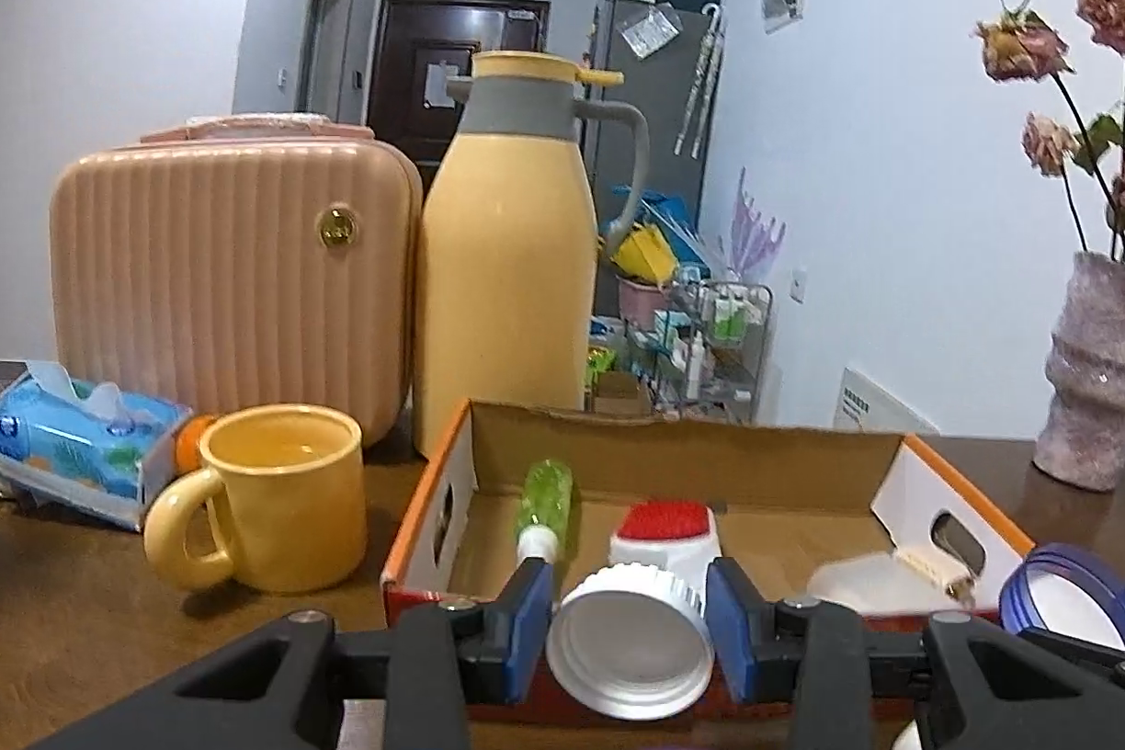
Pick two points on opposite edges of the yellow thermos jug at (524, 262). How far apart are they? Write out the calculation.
True span ≈ 13.5 cm
Edge pixels: (419, 240), (595, 277)
Span in pixels = √((595 − 419)² + (277 − 240)²) = 180 px
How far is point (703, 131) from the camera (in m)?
2.910
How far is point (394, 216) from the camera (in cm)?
44.3
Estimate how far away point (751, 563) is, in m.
0.428
